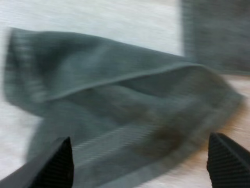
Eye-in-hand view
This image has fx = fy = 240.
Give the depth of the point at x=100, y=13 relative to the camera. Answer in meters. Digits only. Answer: 0.34
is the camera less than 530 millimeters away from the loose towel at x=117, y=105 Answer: Yep
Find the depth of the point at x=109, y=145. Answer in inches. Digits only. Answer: 12
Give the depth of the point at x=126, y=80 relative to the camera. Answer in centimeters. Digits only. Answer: 32
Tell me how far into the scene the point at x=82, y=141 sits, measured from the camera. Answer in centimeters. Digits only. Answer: 31
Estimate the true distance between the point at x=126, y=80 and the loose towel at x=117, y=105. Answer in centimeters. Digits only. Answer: 4
